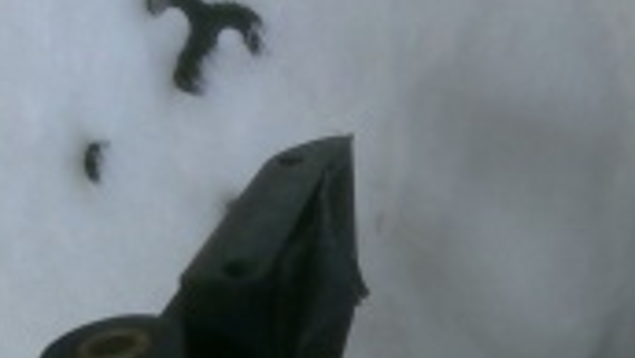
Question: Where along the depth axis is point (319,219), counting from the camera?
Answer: 8.5 cm from the camera.

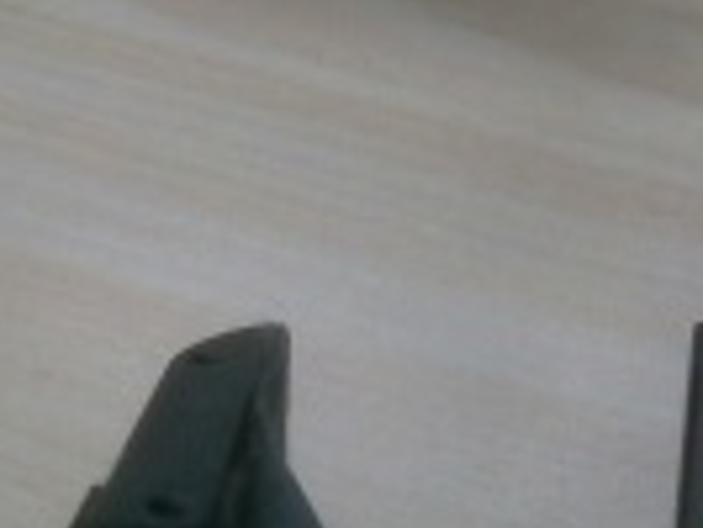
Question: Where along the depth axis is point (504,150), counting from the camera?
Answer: 16.7 cm from the camera.

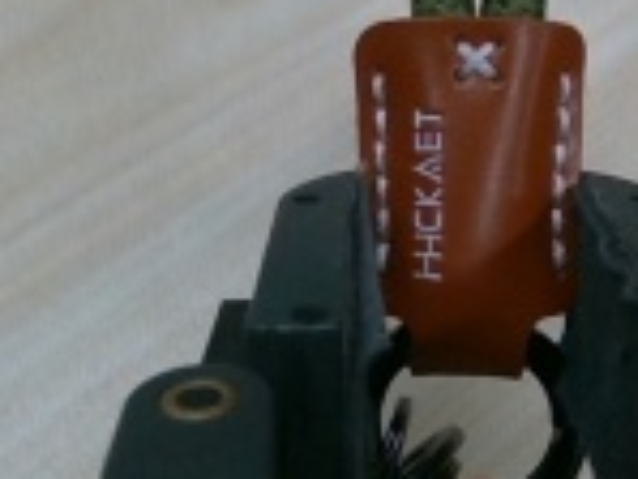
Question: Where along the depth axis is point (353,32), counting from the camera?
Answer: 16.6 cm from the camera.

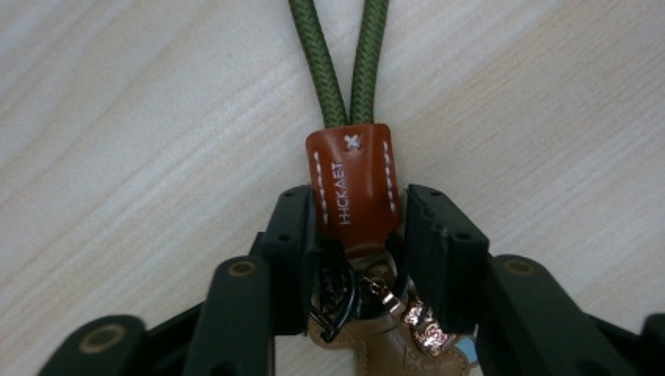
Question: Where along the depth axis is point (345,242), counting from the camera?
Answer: 9.3 cm from the camera.

